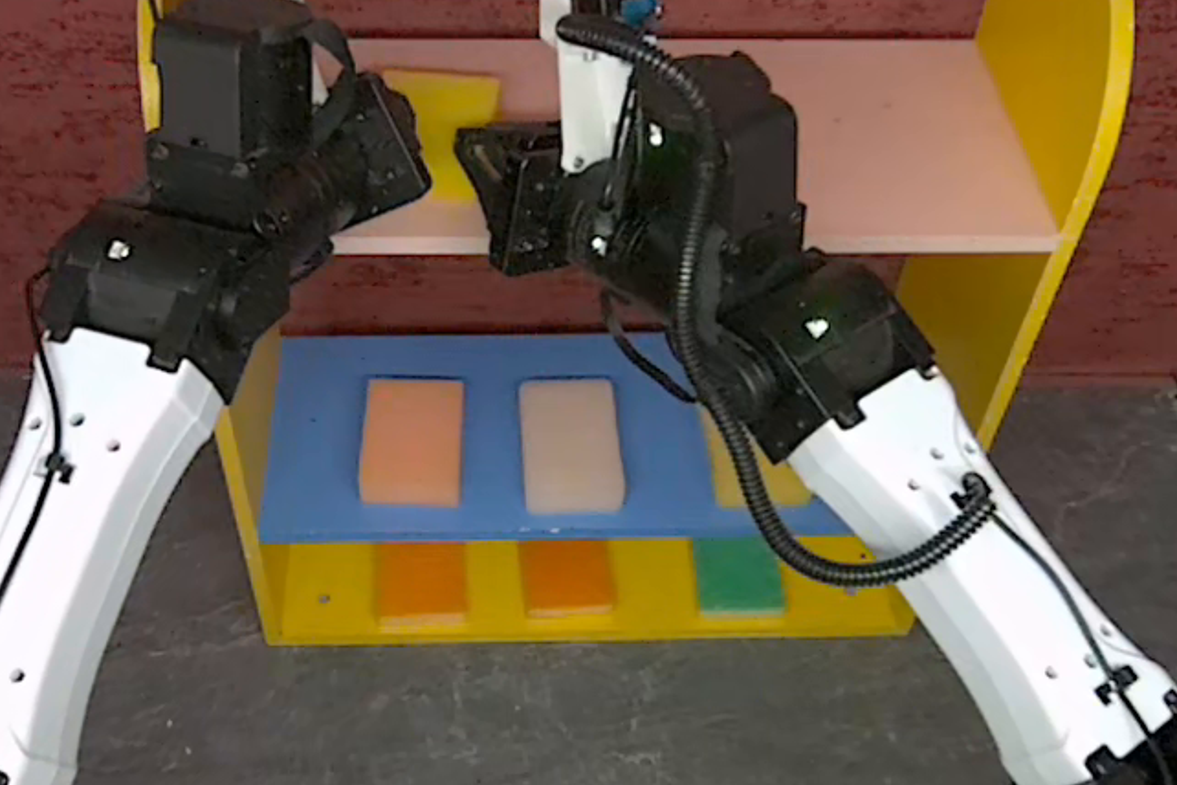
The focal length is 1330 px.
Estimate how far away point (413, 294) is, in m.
1.202
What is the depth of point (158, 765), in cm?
98.2
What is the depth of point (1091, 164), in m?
0.714
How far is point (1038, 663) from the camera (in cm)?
54.0
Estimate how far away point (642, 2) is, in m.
0.626
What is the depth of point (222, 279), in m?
0.533
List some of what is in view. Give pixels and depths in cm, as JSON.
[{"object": "salmon orange sponge", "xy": [415, 431], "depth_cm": 97.2}, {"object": "beige pink sponge", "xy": [574, 459], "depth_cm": 97.5}, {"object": "yellow shelf unit pink blue", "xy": [391, 485], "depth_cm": 94.7}]
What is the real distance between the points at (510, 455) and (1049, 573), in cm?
48.2
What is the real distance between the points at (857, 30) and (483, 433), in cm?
40.9
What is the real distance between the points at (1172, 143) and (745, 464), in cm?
72.1
